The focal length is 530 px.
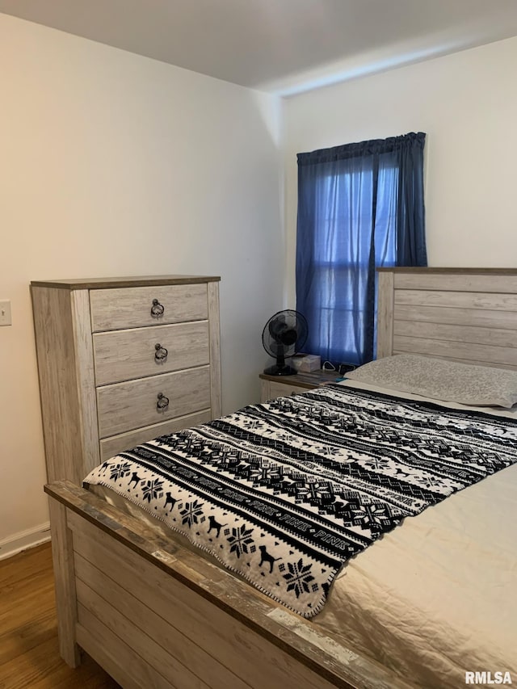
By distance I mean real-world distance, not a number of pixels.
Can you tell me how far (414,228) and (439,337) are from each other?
683 millimetres

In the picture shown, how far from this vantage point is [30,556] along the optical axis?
8.58 feet

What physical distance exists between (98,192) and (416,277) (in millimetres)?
1853

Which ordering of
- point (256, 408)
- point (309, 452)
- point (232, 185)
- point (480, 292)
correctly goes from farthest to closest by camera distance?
1. point (232, 185)
2. point (480, 292)
3. point (256, 408)
4. point (309, 452)

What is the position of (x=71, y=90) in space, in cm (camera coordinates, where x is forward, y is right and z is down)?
(269, -94, -128)

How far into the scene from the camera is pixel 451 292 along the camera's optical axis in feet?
9.81

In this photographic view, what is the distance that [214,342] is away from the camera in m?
2.94

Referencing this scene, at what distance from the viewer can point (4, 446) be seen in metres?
2.61

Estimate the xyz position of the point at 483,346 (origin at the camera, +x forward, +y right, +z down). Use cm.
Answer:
(288, 121, 1)

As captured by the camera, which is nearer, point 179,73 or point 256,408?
point 256,408

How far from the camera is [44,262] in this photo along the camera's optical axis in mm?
2664

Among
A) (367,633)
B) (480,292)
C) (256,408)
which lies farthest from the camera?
(480,292)

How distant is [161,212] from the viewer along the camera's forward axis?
125 inches

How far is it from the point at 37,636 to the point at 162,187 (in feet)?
7.70

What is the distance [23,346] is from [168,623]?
1.70 meters

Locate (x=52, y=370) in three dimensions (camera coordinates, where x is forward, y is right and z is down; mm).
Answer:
(2555, -986, 123)

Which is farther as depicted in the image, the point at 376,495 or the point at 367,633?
the point at 376,495

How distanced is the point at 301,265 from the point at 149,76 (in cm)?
155

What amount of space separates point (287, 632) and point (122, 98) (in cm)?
277

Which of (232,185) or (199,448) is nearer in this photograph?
(199,448)

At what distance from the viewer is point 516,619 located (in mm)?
1020

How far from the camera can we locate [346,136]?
11.6 ft

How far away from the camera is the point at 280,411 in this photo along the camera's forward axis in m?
2.30
